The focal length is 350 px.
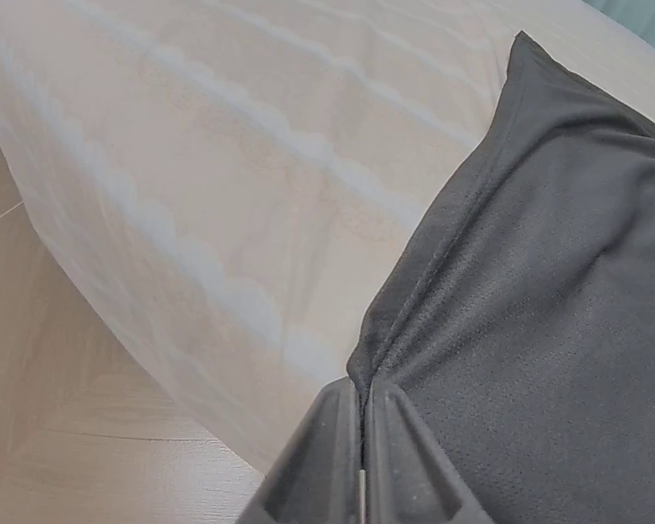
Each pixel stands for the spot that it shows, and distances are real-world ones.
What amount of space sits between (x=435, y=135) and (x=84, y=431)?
556 millimetres

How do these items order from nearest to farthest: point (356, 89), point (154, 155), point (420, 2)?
point (154, 155), point (356, 89), point (420, 2)

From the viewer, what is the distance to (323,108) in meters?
0.180

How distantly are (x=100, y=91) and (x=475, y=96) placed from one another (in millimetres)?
244

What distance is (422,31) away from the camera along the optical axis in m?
0.266

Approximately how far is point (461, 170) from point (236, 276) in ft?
0.379

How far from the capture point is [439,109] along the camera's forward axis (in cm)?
20.2

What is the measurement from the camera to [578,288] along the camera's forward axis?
5.28 inches

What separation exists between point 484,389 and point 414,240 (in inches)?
2.37

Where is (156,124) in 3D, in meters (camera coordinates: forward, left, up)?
(0.159, 0.086, 0.065)

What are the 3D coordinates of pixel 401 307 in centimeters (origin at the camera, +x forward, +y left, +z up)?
(12.0, -2.5, -1.6)

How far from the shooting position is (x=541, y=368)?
11.7cm

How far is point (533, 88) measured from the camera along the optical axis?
0.679 feet

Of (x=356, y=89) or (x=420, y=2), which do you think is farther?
(x=420, y=2)

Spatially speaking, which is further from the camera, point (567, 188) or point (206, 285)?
point (567, 188)

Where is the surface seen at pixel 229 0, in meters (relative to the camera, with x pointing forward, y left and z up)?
(0.237, 0.086, 0.210)

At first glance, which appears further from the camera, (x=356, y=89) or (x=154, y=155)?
(x=356, y=89)

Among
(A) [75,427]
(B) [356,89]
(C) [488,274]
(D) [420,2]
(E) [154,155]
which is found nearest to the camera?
(C) [488,274]

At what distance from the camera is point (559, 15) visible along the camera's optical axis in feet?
1.547

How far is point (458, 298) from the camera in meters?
0.125

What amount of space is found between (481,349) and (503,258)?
0.041 metres

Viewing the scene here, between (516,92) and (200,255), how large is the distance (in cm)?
22.6

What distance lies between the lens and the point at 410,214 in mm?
154
